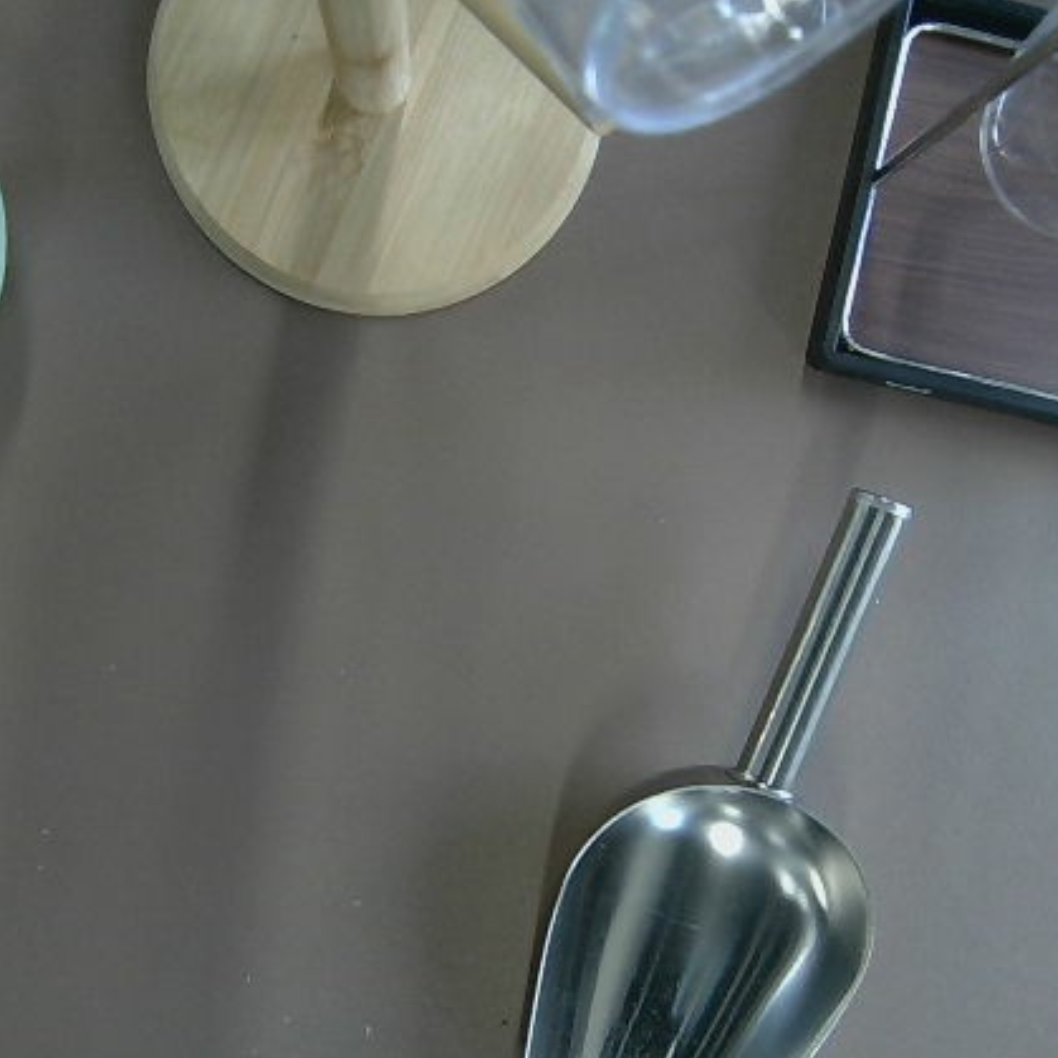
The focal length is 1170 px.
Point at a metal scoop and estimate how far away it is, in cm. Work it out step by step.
Location: (695, 965)
Endpoints: (655, 788), (870, 916)
Size in pixels = √((870 − 655)² + (916 − 788)²) = 250 px
Actual size ≈ 7.7 cm
Distance from the camera = focal length × actual size ÷ size in pixels = 1170 × 7.7 ÷ 250 = 36.0 cm
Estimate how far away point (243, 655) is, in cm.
38.9
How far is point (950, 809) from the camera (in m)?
0.400
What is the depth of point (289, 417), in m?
0.390
